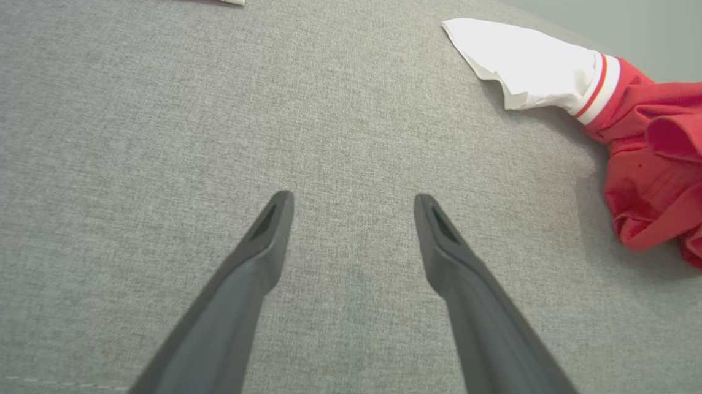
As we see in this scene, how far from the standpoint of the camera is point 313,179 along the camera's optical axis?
0.150 metres

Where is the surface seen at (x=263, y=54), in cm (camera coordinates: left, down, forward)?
(5.3, -8.6, 17.6)

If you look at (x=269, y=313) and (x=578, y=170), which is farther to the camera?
(x=578, y=170)

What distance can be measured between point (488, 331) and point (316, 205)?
3.83 inches

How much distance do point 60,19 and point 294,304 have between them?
0.654 ft

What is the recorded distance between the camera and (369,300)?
0.138 m

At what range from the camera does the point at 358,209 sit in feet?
0.496

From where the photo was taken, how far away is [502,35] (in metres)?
0.237

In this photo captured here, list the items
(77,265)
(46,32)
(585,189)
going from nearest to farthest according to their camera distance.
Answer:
(77,265), (46,32), (585,189)

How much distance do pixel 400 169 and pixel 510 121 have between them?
0.347 ft

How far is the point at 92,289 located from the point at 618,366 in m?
0.264

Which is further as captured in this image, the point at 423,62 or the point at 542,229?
the point at 423,62

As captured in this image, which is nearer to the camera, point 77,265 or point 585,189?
point 77,265

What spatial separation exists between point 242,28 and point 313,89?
63 mm

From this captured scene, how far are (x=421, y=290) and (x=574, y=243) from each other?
11.0 cm

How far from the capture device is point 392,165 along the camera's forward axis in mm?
168

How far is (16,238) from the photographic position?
105 mm

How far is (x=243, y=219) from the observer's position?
0.436 ft

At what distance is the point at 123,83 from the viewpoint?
0.142 meters

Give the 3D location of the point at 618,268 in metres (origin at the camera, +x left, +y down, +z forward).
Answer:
(-0.167, 0.045, 0.187)

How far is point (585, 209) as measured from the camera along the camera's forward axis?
19.8 cm

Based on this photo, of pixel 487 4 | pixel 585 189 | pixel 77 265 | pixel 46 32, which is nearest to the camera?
pixel 77 265

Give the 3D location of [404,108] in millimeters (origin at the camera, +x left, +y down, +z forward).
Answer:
(-34, -56, 189)
